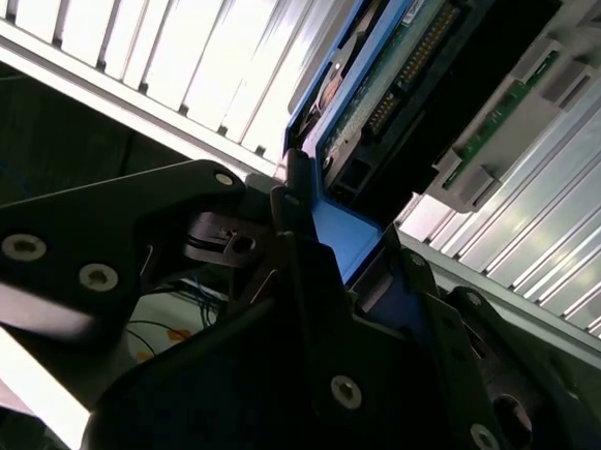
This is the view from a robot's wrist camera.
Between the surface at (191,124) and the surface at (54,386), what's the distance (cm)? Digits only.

34.9

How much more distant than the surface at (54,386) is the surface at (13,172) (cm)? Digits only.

127.8

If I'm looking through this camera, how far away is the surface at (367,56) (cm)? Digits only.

14.5

